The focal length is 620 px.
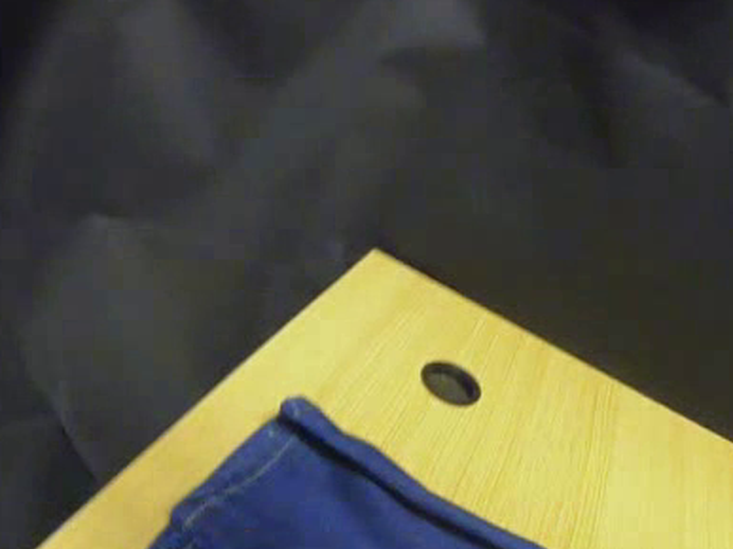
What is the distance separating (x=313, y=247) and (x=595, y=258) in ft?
0.970

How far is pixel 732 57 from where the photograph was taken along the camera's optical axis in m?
0.382

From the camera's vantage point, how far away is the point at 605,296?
55.4 cm

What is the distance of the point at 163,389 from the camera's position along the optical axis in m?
0.725

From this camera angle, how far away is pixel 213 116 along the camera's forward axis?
0.578m

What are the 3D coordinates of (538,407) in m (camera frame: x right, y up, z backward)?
(0.158, -0.139, -0.528)

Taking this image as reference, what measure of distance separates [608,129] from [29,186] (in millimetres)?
559

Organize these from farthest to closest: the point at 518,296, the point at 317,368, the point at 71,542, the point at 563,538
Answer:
the point at 518,296 → the point at 317,368 → the point at 563,538 → the point at 71,542

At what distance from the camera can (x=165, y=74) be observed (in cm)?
54.3

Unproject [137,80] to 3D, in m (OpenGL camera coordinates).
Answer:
(-0.227, 0.218, -0.540)

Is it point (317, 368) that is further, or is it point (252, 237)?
point (252, 237)

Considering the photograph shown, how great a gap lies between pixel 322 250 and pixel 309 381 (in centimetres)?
22.8

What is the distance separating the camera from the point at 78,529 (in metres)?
0.290

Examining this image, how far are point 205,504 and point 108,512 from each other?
6.0 centimetres

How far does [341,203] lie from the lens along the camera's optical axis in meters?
0.624

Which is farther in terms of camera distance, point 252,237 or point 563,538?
point 252,237

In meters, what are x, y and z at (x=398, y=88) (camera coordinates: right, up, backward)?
(0.027, 0.196, -0.536)

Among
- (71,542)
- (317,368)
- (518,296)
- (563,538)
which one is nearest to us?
(71,542)

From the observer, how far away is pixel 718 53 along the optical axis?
15.19 inches

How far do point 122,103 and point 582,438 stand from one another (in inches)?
22.59

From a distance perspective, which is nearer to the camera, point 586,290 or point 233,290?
point 586,290

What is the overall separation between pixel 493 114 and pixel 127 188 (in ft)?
1.250

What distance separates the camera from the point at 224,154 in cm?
60.3
